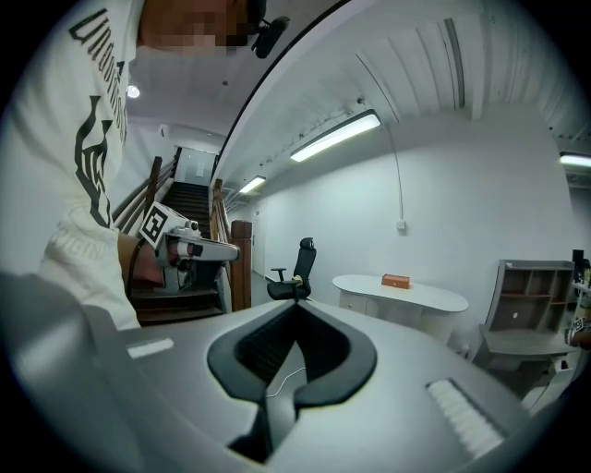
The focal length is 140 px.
closer to camera: point (322, 281) or the small orange box at (396, 282)?

The small orange box at (396, 282).

How far off is point (423, 262) from whoever took this picture? Use cm.

108cm.

Which is farther from the spot the photo was taken from, point (379, 187) or point (328, 265)?

Point (328, 265).

Roughly how far is point (194, 127) from the small orange box at (396, 282) in the actual scene? Use cm.

671cm.

Quick check: how far is point (423, 262) from point (379, 187)? Use cm.

96cm.

